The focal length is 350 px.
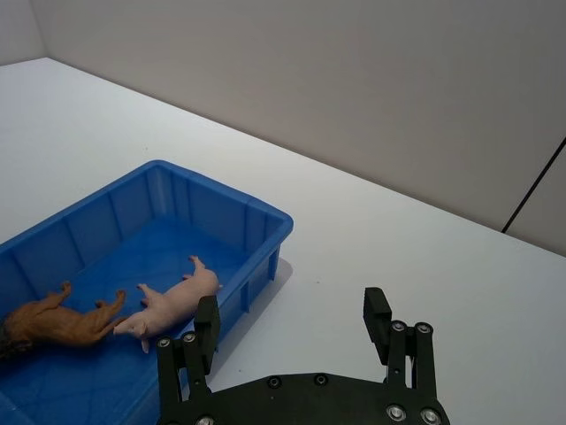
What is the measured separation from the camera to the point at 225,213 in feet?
1.202

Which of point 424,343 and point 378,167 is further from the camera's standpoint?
point 378,167

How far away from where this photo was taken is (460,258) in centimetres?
41.6

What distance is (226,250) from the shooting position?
0.384 meters

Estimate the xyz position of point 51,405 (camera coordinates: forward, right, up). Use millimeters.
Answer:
(254, -169, -141)

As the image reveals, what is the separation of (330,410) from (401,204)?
424 millimetres

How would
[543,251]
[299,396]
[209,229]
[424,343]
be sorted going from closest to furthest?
[299,396], [424,343], [209,229], [543,251]

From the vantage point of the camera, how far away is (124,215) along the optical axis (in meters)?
0.362

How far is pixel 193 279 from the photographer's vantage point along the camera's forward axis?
31.6cm

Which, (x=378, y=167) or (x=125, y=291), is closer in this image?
(x=125, y=291)

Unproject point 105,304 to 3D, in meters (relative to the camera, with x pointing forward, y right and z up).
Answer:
(0.309, -0.156, -0.081)

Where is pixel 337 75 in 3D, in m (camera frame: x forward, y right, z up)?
(0.477, 0.078, 0.188)

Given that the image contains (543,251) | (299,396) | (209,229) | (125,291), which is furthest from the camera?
(543,251)

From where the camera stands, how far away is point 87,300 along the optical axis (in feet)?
1.039

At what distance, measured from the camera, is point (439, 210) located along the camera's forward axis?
0.488 metres

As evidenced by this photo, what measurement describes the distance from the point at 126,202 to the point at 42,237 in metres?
0.087

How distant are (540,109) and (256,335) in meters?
0.386

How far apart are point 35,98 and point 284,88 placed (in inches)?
18.10

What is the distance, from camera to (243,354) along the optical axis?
0.299 metres

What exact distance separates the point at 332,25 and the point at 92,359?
45.3 cm

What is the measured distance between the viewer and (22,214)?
0.405m

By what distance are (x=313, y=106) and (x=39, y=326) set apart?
1.396 feet

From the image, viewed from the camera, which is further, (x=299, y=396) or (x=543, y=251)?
(x=543, y=251)
